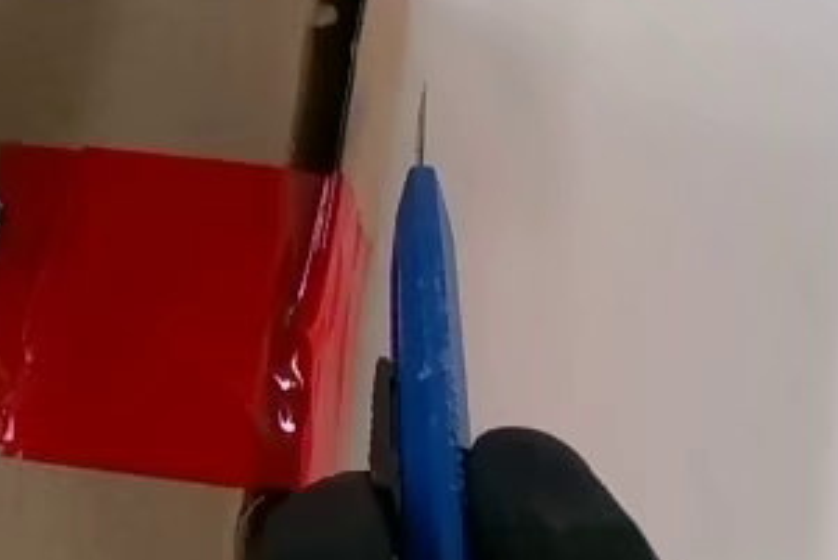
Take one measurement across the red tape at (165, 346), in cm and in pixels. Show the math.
Real span ≈ 4.2 cm
Endpoints: (149, 478), (189, 157)
Span in the image = √((189 - 149)² + (478 - 157)²) = 323 px
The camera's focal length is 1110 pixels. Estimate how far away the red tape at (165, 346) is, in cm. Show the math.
Distance from the camera = focal length × real span / span in the image = 1110 × 4.2 / 323 = 14.4 cm
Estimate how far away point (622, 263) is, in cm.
20.4
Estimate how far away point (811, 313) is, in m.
0.197
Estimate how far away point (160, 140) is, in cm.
14.9
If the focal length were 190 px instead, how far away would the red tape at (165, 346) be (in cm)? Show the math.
Distance from the camera = focal length × real span / span in the image = 190 × 4.2 / 323 = 2.5 cm
